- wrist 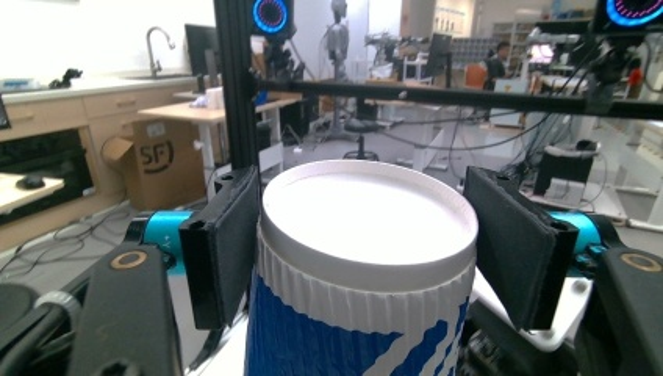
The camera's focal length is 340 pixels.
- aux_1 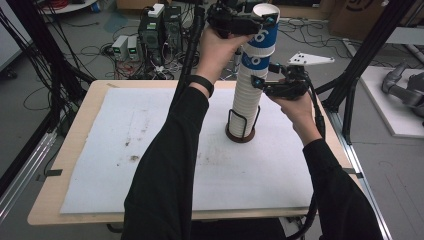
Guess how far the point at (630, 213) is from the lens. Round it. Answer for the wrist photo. Roughly 2.4 m.
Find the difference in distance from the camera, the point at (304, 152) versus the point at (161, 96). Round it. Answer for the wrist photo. 1.0 m farther.
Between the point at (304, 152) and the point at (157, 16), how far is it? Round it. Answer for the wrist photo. 1.8 m
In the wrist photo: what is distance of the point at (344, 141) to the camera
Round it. The depth is 4.0 m.
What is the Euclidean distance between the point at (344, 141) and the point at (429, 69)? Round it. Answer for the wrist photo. Best guess: 1.6 m.
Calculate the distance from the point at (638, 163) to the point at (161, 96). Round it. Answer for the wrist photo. About 3.7 m apart.
